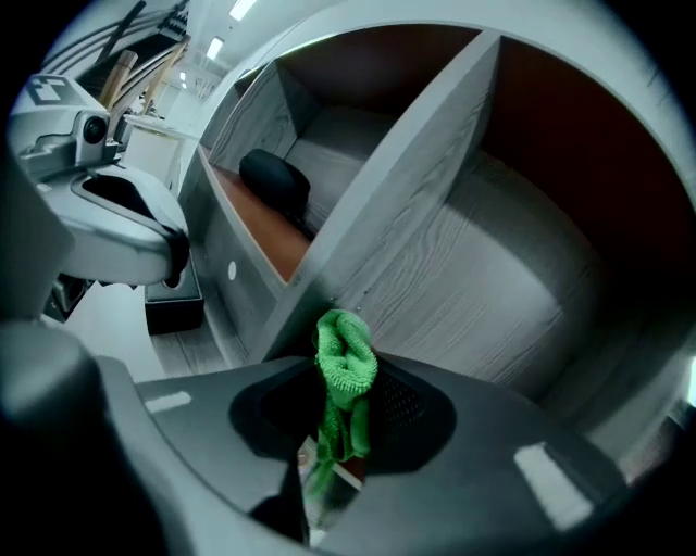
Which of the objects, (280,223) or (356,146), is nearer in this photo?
(280,223)

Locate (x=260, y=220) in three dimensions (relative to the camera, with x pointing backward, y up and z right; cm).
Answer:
(-12.9, 4.5, -7.6)

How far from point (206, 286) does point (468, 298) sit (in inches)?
23.59

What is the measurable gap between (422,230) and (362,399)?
0.169 meters

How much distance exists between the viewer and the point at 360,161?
209 millimetres

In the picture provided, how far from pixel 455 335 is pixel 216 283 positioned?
56.9 cm

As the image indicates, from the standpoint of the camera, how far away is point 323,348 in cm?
8.0

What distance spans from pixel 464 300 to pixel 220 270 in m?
0.554

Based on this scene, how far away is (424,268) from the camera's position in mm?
172

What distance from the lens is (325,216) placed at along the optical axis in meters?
0.234

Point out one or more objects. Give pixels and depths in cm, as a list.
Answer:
- upright divider (402, 185): 7.3 cm

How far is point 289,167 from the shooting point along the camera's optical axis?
6.74 inches

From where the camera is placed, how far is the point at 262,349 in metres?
0.093

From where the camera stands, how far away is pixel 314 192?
0.806ft

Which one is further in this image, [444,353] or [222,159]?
[222,159]

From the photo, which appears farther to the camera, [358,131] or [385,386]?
[358,131]

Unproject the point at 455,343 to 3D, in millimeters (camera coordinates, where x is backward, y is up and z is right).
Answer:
(-154, -78, 117)

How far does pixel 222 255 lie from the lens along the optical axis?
15.68 inches
